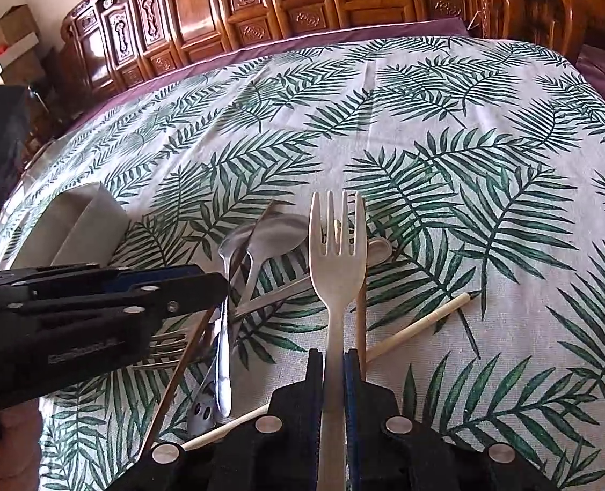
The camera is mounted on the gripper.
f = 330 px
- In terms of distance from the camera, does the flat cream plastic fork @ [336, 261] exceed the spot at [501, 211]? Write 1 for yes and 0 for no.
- 0
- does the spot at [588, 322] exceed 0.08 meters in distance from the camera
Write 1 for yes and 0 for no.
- 1
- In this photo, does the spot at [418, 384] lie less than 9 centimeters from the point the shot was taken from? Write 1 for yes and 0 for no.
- 0
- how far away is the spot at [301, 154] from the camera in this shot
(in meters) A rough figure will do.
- ~0.29 meters.
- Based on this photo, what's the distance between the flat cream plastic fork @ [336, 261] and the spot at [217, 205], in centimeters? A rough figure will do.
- ~16 centimeters.
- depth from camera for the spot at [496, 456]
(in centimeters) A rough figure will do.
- ~5 centimeters.
